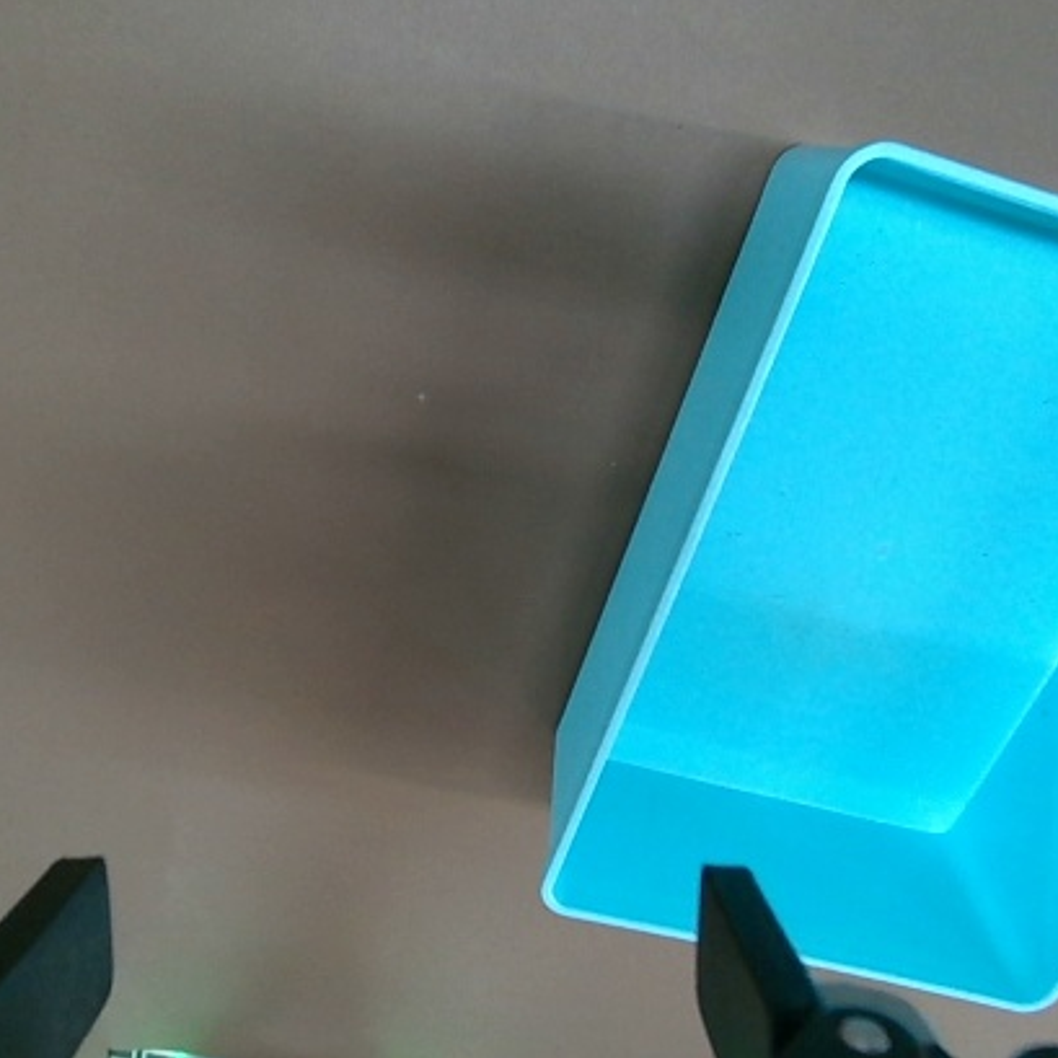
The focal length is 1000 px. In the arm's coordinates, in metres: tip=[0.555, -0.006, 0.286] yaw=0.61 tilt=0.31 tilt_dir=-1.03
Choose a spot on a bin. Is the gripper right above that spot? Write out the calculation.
Bin: at (940, 575)
Spot straight below the gripper: (460, 385)
Offset right in the picture ≈ 0.220 m
Offset up in the picture ≈ -0.092 m
Picture right, in the arm's axes = (cos(yaw), sin(yaw)) = (cos(0.61), sin(0.61)) = (0.820, 0.573)
Picture up, in the arm's axes = (-sin(yaw), cos(yaw)) = (-0.573, 0.820)
Move = offset right × picture right + offset up × picture up = 0.220 × (0.820, 0.573) + (-0.092) × (-0.573, 0.820) = (0.233, 0.051) m
New position = tip + move = (0.555, -0.006) + (0.233, 0.051) = (0.788, 0.045) m
Length of the move = √(0.233² + 0.051²) = 0.239 m
Lined up (within 0.02 m)? 0.239 ≥ 0.02, so no
